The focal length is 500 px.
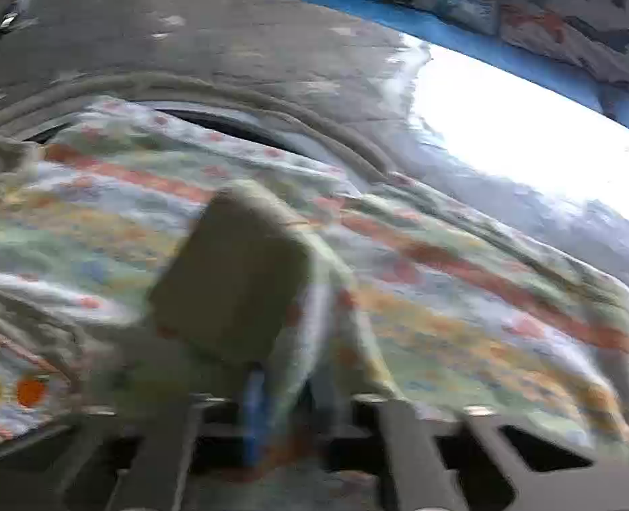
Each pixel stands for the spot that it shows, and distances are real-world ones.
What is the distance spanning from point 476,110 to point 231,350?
273 mm

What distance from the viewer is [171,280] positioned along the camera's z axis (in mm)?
177

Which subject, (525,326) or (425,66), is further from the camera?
(425,66)

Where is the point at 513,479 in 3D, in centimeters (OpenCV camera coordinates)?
(3.0, 3.3, 6.4)

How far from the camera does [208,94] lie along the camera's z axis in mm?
303

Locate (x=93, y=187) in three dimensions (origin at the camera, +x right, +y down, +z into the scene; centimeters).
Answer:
(-11.0, -3.4, 23.0)

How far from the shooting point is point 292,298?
0.501 feet

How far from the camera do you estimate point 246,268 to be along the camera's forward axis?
0.16 meters

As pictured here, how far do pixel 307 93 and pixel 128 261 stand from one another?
176 millimetres

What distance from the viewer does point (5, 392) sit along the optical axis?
0.15 meters

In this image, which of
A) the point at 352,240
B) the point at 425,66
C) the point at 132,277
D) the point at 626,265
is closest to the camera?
the point at 132,277

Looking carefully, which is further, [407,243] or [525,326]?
[407,243]

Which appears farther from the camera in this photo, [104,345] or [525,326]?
[525,326]

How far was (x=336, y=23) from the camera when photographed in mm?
414

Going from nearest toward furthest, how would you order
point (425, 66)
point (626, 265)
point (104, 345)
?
point (104, 345), point (626, 265), point (425, 66)

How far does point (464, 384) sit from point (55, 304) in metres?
0.17

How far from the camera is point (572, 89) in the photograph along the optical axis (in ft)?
4.08

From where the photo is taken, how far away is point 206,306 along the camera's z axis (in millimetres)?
168

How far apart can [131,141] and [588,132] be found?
35.0 centimetres

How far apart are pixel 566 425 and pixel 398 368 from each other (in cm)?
7.4

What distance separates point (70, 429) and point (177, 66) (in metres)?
0.30

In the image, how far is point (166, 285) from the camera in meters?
0.18

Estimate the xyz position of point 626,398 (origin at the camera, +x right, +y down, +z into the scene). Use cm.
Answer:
(14.0, 6.3, 18.4)
